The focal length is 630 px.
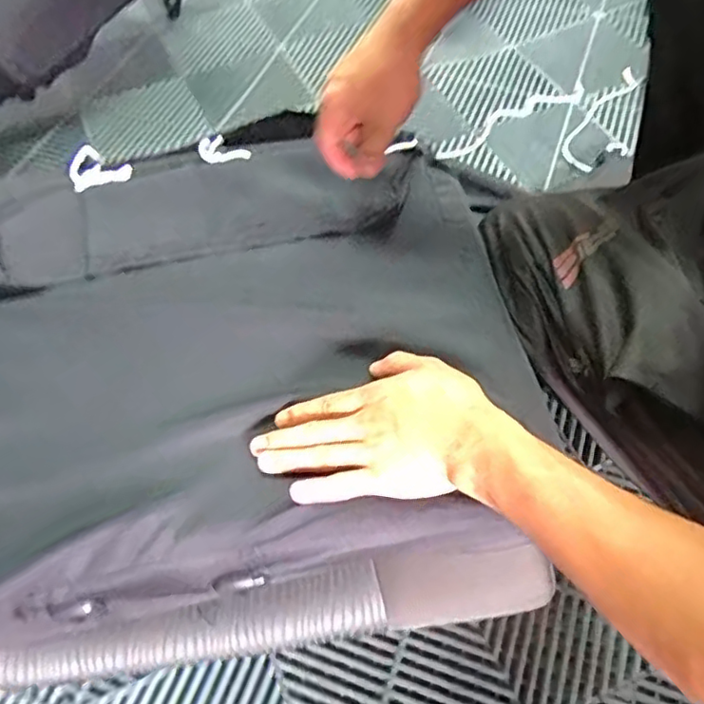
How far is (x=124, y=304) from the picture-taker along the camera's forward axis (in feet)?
1.858

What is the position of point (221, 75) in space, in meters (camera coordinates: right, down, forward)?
(-0.233, -0.492, 1.149)

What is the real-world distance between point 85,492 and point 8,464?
67mm

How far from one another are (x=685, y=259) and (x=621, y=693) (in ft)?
1.316

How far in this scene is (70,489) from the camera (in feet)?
1.483

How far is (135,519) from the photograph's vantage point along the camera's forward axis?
1.438ft

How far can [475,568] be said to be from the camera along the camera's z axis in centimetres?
52.3

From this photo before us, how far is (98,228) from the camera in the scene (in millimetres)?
611

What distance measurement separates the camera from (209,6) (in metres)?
1.278

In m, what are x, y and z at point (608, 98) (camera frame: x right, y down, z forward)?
(0.431, -0.423, 1.070)

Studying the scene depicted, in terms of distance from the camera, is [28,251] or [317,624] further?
[28,251]

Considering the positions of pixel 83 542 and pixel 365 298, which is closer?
pixel 83 542

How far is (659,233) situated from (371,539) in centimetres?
32.4

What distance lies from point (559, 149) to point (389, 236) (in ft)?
1.790

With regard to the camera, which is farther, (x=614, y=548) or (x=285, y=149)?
(x=285, y=149)

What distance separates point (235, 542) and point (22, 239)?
36.3cm

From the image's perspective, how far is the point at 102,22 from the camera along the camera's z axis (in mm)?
1085

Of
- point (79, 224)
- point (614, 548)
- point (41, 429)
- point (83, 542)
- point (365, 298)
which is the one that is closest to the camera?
point (614, 548)

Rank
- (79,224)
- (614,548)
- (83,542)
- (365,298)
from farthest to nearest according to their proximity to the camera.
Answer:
(79,224)
(365,298)
(83,542)
(614,548)

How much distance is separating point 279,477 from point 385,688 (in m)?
0.276

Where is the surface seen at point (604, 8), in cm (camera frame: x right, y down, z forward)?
(47.1, -63.7, 119.7)

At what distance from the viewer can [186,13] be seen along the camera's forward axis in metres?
1.256

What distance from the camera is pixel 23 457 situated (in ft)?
1.545
